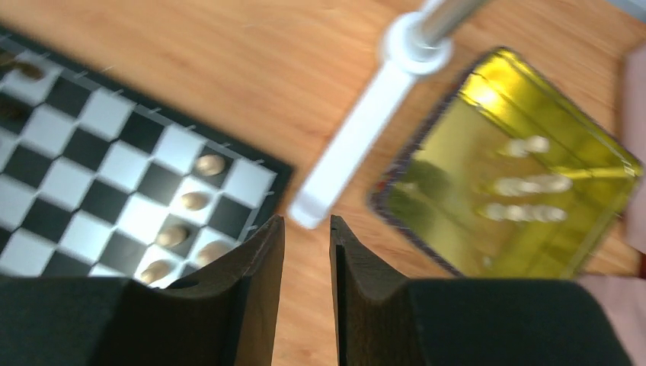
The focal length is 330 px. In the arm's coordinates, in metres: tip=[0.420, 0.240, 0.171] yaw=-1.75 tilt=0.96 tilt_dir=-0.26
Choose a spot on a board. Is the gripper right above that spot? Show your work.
Board: at (101, 149)
Where the gripper would land: (296, 218)
Gap right in the picture ≈ -0.158 m
Gap up in the picture ≈ 0.057 m
Picture right, in the arm's axes = (cos(yaw), sin(yaw)) = (cos(-1.75), sin(-1.75)) = (-0.178, -0.984)
Picture up, in the arm's axes = (-sin(yaw), cos(yaw)) = (0.984, -0.178)
Move = gap right * picture right + gap up * picture up = -0.158 * (-0.178, -0.984) + 0.057 * (0.984, -0.178) = (0.084, 0.145) m
Target = tip + move = (0.420, 0.240) + (0.084, 0.145) = (0.504, 0.385) m
Length of the move = sqrt(0.084^2 + 0.145^2) = 0.168 m
Lined up (within 0.02 m)? 0.168 >= 0.02, so no
